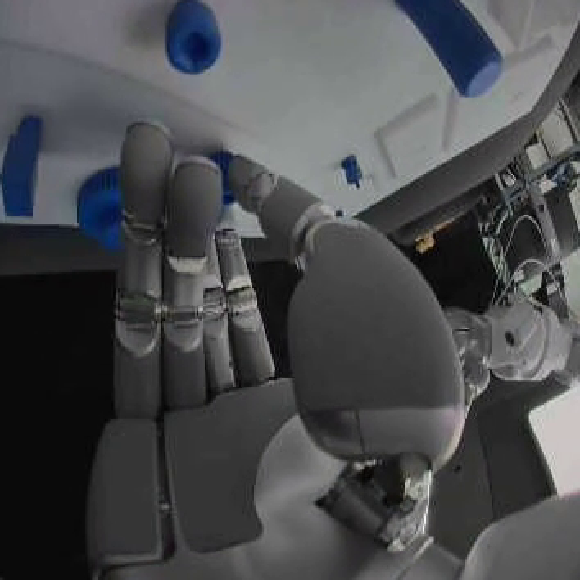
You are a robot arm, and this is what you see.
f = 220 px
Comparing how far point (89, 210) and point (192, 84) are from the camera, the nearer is point (192, 84).
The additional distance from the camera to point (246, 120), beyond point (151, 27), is 5 centimeters.
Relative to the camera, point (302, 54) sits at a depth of 6 centimeters.
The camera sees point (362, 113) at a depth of 11 centimeters.
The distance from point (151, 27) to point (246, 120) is 5 centimeters.
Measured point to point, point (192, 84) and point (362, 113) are 10 centimeters apart.
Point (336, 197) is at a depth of 23 centimeters.
